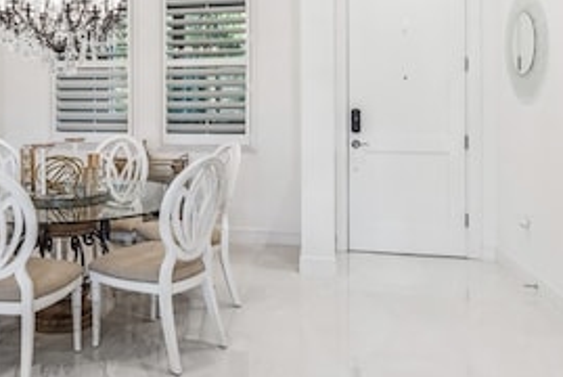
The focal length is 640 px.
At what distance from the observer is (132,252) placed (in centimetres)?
325

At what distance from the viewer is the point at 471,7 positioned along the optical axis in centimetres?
515

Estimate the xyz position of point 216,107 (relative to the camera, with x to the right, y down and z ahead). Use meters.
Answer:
(-0.57, -0.70, 5.49)

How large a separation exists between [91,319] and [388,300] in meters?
1.82

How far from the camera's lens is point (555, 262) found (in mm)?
4200

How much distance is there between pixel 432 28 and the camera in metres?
5.20

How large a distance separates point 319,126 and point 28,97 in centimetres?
278

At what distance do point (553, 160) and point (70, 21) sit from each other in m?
2.89

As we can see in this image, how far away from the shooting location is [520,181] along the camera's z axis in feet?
15.6

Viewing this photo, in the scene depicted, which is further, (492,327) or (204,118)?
(204,118)

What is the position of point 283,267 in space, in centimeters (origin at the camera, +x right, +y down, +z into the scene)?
(-2, 55, 492)

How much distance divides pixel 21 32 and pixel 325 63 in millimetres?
2094

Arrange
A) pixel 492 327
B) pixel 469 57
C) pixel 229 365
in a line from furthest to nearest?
pixel 469 57, pixel 492 327, pixel 229 365

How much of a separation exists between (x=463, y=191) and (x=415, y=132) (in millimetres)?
563

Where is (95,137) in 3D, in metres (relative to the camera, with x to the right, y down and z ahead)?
(-1.68, -0.46, 5.60)

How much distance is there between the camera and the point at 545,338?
3.76 meters

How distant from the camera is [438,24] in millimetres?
5197

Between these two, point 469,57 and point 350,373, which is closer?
point 350,373

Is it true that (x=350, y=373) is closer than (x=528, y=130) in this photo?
Yes

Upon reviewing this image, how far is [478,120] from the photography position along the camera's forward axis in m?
5.27

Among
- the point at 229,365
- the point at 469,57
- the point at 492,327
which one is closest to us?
the point at 229,365

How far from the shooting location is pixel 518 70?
15.1 ft

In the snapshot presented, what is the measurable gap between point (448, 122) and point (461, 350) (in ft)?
7.36
